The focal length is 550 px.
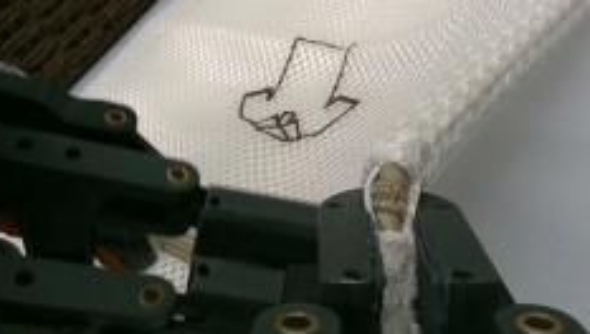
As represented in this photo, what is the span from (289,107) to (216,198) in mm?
135

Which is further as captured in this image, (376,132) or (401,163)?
(376,132)

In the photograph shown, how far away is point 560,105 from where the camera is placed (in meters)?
0.19

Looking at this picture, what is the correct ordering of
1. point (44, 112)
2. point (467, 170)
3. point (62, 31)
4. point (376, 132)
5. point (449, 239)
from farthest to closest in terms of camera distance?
point (62, 31)
point (376, 132)
point (467, 170)
point (44, 112)
point (449, 239)

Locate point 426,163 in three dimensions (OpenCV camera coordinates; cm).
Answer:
(2.9, -0.1, 11.8)

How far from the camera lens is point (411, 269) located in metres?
0.09

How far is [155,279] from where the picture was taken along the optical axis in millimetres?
114

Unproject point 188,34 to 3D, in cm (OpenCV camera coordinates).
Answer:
(-6.0, -7.6, 32.8)

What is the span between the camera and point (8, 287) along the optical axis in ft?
0.34

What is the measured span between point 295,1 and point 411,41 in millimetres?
88

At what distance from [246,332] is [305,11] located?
216mm

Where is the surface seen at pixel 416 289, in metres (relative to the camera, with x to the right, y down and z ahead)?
(0.021, 0.021, 0.091)

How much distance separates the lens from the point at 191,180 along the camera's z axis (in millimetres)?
128

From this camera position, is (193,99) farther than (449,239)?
Yes

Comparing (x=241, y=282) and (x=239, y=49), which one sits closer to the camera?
(x=241, y=282)

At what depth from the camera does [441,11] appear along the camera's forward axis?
0.25 meters

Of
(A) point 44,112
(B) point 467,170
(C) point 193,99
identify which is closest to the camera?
(A) point 44,112

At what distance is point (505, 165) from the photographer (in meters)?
0.18

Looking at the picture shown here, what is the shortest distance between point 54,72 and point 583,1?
279mm

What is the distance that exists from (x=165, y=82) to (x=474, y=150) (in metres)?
0.18

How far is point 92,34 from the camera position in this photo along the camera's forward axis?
13.66 inches

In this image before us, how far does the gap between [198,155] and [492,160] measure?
0.419 feet

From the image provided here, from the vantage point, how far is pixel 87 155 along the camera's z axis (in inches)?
5.00
